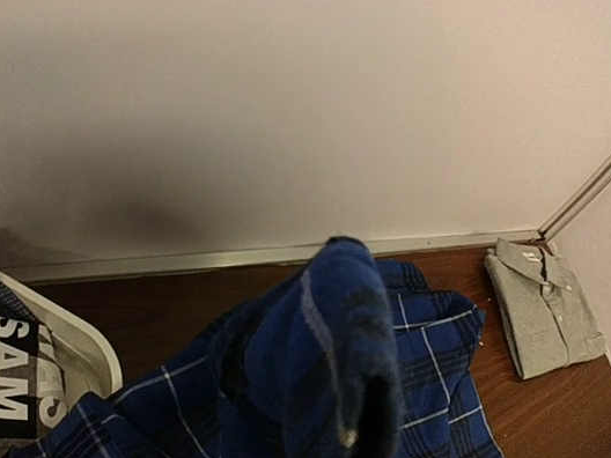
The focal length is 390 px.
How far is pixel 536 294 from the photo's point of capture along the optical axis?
547 millimetres

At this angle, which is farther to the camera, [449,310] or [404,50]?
[449,310]

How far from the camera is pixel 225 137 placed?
34.5 centimetres

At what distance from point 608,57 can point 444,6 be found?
0.295 m

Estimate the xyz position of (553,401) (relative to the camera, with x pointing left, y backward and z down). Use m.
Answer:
(-0.377, -0.464, 0.255)

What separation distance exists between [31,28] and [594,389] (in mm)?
857

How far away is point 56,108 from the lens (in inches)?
10.21

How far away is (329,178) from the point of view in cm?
43.2

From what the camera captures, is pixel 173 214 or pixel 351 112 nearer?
pixel 351 112

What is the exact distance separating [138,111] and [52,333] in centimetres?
22.2

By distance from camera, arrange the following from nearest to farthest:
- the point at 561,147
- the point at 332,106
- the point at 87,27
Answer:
1. the point at 87,27
2. the point at 332,106
3. the point at 561,147

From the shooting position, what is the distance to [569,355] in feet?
1.615

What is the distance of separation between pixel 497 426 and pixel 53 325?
1.720 ft

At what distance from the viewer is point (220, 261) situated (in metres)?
0.466

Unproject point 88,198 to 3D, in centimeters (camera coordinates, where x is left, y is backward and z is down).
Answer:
(21.5, -34.5, -3.3)

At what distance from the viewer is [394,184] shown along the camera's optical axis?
0.476m

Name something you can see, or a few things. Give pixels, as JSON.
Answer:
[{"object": "sleeve", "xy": [335, 355]}]

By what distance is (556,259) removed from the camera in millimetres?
632
